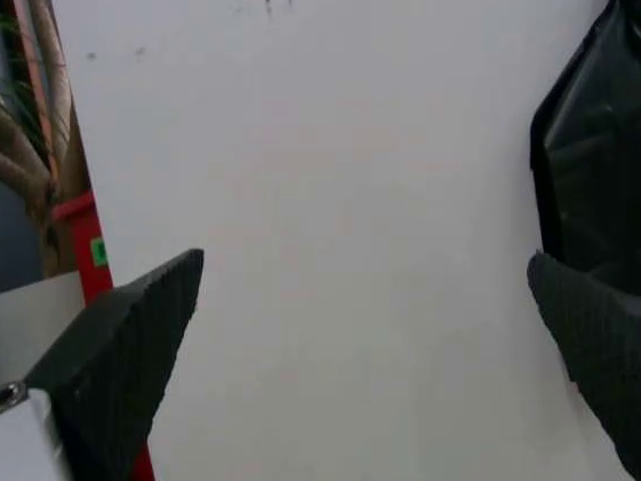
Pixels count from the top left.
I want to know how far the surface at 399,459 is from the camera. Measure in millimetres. It's 523 mm away.
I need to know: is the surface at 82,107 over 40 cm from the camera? Yes
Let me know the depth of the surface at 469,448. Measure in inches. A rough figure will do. Looks like 20 in.
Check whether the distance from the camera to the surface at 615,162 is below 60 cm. Yes
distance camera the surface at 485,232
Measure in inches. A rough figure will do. Close to 20 in.
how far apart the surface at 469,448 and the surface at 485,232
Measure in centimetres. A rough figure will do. Best guess: 23 cm.
